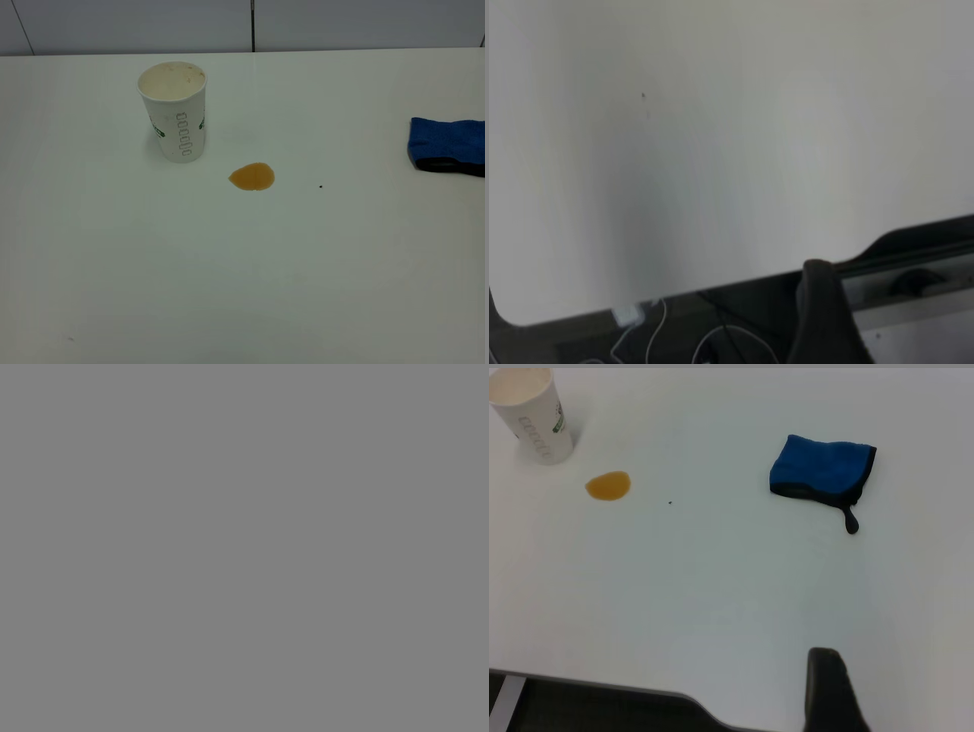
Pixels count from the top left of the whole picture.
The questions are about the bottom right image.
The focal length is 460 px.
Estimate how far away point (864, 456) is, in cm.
59.8
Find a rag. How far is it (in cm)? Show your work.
Position in the image: (819, 470)
Opposite edges: (771, 470), (862, 490)
Size in pixels = √((862 - 771)² + (490 - 470)²) = 93 px
True size ≈ 11.8 cm
Depth = focal length · true size / size in pixels = 460 · 11.8 / 93 = 58.4 cm
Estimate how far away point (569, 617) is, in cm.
52.4
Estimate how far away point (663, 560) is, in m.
0.556
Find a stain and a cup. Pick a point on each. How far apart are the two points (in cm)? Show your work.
Stain: at (608, 486), depth ≈ 62.5 cm
Cup: at (535, 418), depth ≈ 56.2 cm
Difference across the image ≈ 10.1 cm
Depth difference = 62.5 - 56.2 = 6.3 cm
Straight-line distance = √(difference across the image² + depth difference²) = √(10.1² + 6.3²) = 11.9 cm
